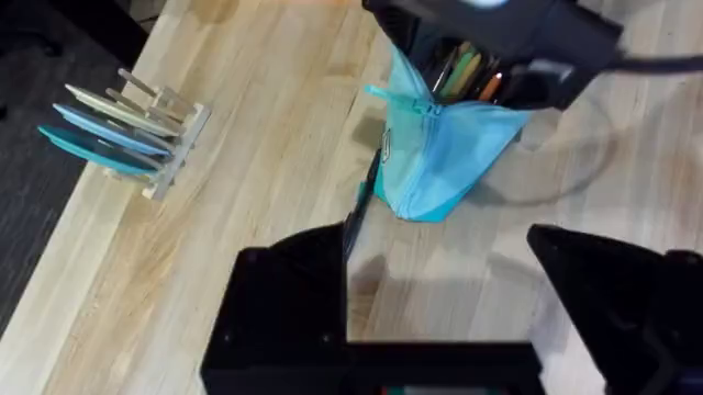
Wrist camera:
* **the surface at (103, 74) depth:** 1.762 m.
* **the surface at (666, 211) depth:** 0.353 m.
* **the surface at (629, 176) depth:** 0.367 m.
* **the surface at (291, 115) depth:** 0.465 m.
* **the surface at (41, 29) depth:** 1.941 m.
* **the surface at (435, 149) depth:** 0.341 m.
